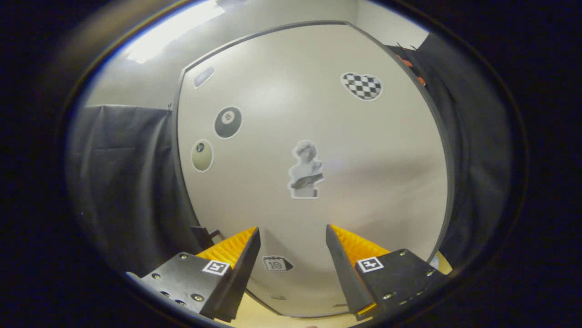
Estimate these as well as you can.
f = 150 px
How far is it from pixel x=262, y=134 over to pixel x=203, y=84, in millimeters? roughly 189 mm
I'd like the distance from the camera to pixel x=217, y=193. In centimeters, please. It's about 18.4 cm away.
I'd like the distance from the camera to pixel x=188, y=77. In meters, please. Somewhere near 0.212 m.
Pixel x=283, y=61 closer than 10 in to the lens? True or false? True.
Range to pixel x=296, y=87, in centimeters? Roughly 16.1 cm.
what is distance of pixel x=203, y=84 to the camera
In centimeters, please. I'd say 19.4 cm.
